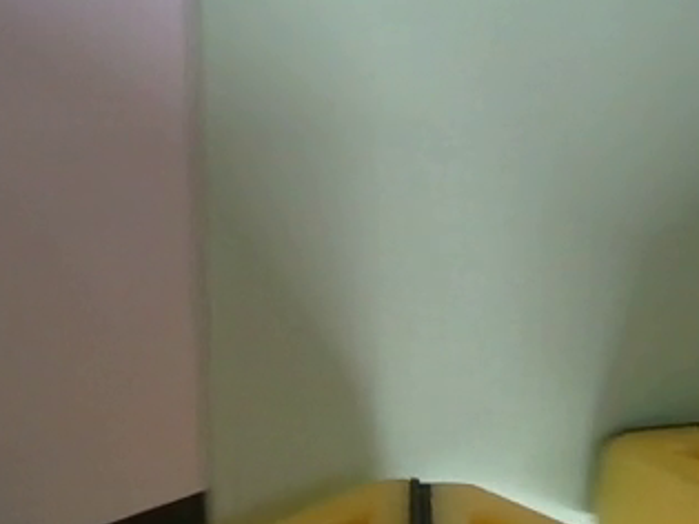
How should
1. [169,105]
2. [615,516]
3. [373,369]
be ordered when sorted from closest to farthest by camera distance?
1. [169,105]
2. [373,369]
3. [615,516]

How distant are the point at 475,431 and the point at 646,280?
0.121 feet

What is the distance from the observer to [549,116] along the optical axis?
10.8 cm

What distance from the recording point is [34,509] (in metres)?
0.071

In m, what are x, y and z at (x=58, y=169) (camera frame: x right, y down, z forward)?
(-0.021, -0.007, 0.066)

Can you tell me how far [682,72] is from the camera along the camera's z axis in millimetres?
123

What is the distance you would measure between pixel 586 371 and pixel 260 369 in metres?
0.058

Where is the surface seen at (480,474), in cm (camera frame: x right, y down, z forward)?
(1.7, 2.7, 11.3)

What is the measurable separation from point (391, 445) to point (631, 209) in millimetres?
50

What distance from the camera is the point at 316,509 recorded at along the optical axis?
0.085 meters

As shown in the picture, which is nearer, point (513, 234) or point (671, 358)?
point (513, 234)

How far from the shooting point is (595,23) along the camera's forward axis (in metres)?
0.110

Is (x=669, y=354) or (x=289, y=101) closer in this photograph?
(x=289, y=101)

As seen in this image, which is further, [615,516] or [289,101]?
[615,516]

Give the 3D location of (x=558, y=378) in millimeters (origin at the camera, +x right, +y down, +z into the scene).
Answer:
(29, 16, 121)

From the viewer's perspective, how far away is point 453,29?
9.3 cm

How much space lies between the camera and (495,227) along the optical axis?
0.105m

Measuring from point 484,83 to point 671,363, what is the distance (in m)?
0.060

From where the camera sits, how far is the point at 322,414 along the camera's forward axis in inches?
3.60

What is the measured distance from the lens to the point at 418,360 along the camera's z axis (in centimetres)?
10.0

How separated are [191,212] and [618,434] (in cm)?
8.1

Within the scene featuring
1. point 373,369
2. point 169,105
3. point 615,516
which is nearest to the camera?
point 169,105

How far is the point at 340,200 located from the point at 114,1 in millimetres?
30
